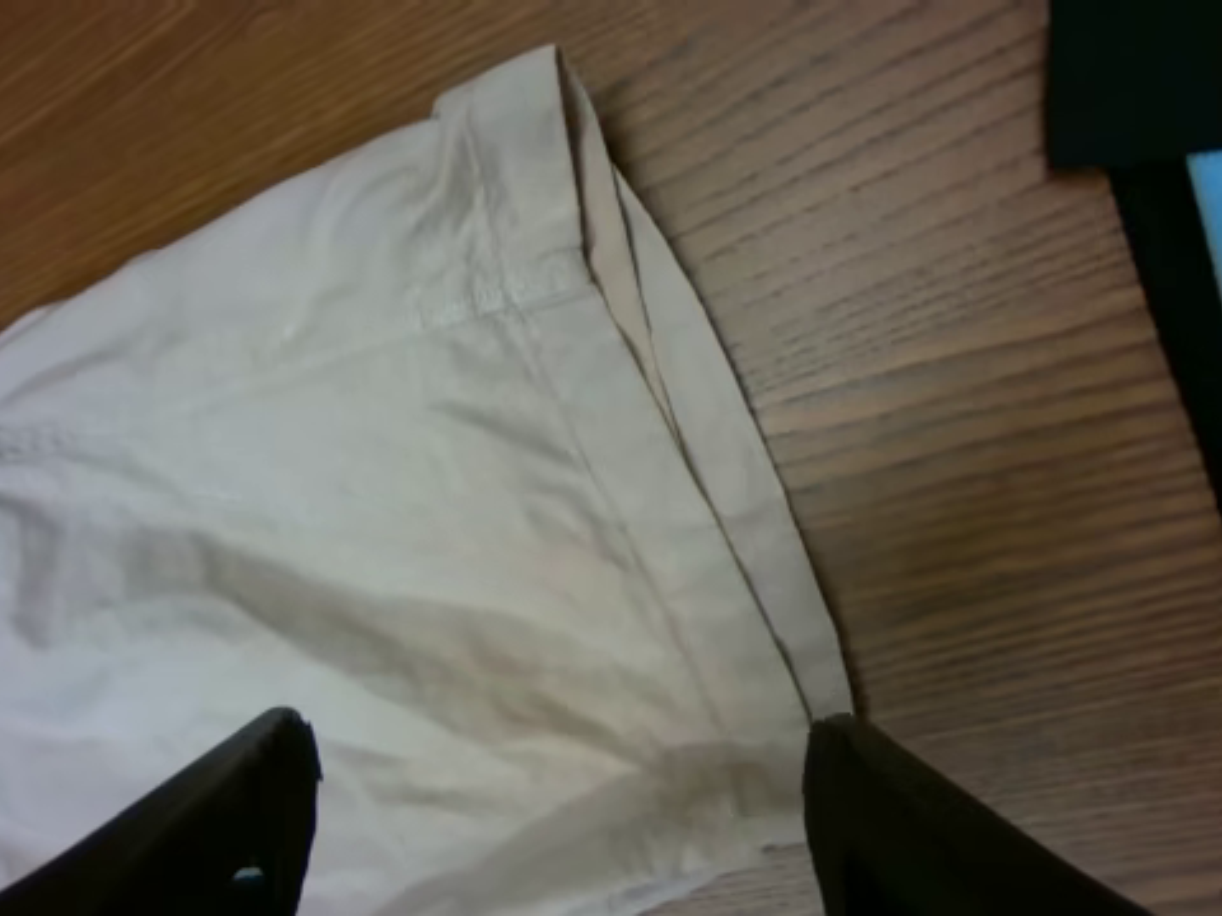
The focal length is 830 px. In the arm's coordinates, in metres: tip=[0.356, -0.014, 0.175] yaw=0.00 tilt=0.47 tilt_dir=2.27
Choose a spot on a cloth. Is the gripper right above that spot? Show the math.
Cloth: pixel (347, 479)
Spot straight below the gripper: (735, 523)
Offset right in the image ≈ -0.147 m
Offset up in the image ≈ 0.008 m
Image right, in the arm's axes = (cos(yaw), sin(yaw)) = (cos(0.00), sin(0.00)) = (1.000, 0.000)
Image up, in the arm's axes = (-sin(yaw), cos(yaw)) = (0.000, 1.000)
Move = offset right * image right + offset up * image up = -0.147 * (1.000, 0.000) + 0.008 * (0.000, 1.000) = (-0.147, 0.008) m
Target = tip + move = (0.356, -0.014) + (-0.147, 0.008) = (0.209, -0.006) m
Length of the move = sqrt((-0.147)^2 + 0.008^2) = 0.147 m
Lined up (within 0.02 m)? 0.147 >= 0.02, so no
